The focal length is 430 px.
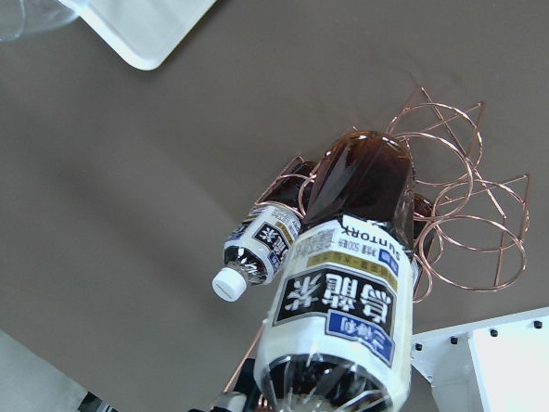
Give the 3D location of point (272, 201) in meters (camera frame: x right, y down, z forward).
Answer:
(-0.003, -0.004, 0.460)

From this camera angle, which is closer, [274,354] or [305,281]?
[274,354]

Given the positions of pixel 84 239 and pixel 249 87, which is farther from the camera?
pixel 84 239

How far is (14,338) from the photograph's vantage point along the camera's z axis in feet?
4.06

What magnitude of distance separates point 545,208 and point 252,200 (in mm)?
364

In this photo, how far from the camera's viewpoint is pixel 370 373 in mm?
157

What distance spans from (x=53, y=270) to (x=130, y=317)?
19.2cm

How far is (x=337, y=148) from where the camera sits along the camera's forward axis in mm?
315

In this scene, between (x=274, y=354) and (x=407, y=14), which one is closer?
(x=274, y=354)

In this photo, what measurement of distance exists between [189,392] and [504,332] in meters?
0.81

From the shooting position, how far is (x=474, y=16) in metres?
0.39

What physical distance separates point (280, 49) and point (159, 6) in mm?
142

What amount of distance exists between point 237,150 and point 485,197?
1.013 feet

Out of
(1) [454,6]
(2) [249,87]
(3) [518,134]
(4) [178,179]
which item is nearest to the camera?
(1) [454,6]

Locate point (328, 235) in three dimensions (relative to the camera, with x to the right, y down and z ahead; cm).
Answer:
(2.7, 1.4, 21.2)

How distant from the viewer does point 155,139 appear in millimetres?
594

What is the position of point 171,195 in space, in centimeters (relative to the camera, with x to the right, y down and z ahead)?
(-15.9, -1.6, 65.9)

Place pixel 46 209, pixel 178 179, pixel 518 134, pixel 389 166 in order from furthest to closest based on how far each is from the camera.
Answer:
pixel 46 209 → pixel 178 179 → pixel 518 134 → pixel 389 166

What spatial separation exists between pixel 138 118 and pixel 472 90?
410 mm

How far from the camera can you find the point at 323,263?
0.643ft

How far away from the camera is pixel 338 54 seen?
0.45 m

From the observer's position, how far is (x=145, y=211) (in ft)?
2.30

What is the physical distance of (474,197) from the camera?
50.9cm
